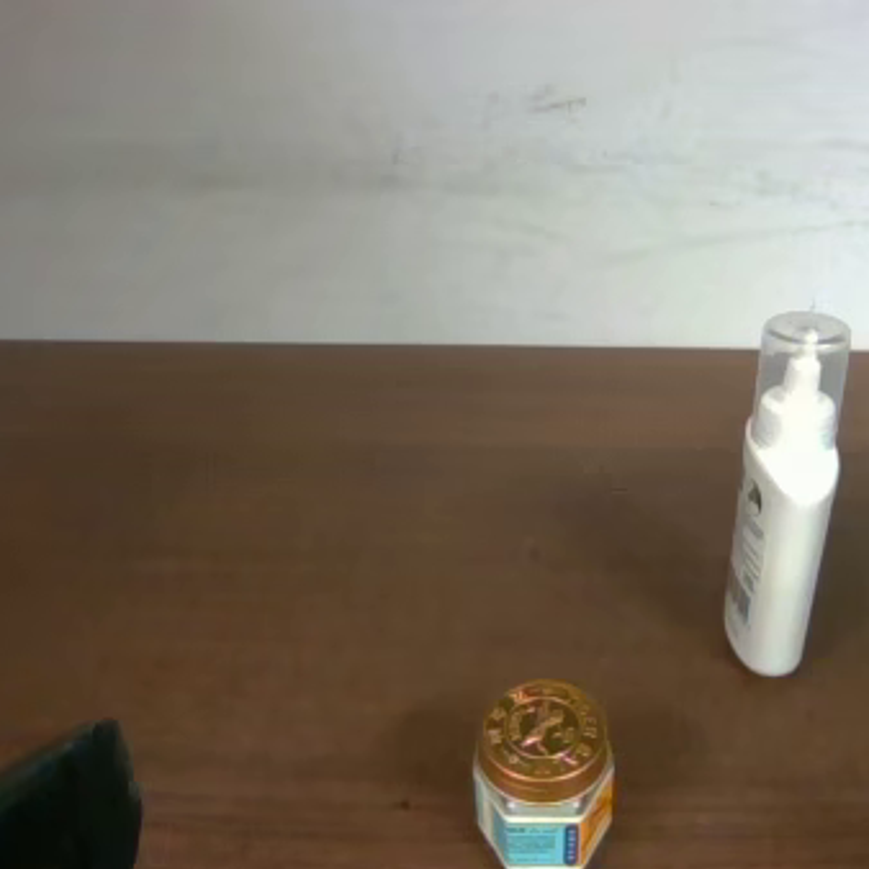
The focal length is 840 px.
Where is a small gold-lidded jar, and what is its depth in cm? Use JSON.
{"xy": [541, 770], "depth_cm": 24.9}
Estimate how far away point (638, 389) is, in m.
0.58
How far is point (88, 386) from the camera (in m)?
0.59
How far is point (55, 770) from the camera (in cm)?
8.0
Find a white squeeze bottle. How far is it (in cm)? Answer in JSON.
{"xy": [788, 489], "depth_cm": 29.7}
